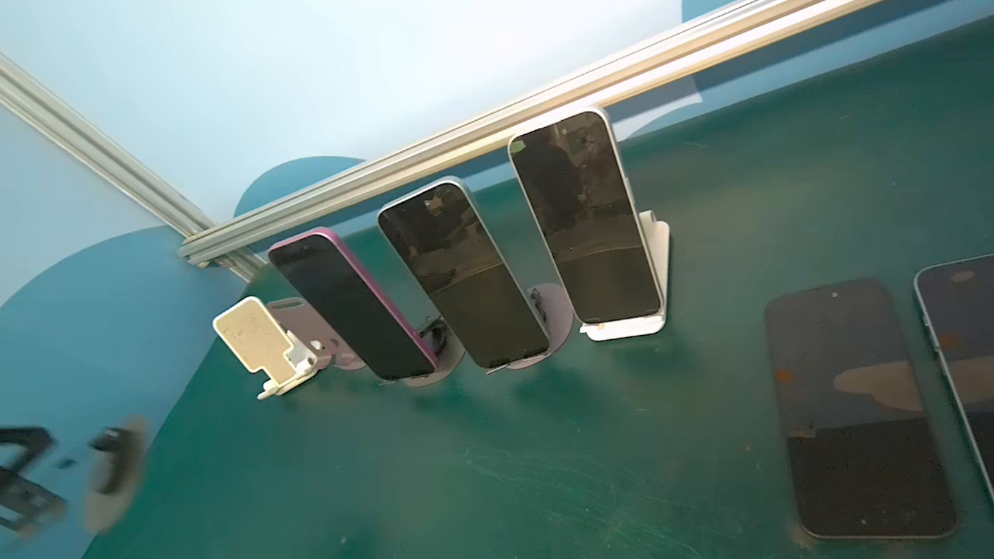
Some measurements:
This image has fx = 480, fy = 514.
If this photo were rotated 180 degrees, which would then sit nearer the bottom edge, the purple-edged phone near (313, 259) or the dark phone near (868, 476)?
the purple-edged phone
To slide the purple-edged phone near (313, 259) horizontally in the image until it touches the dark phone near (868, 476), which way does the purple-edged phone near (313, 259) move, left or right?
right
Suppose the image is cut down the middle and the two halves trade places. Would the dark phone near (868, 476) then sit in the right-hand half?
no
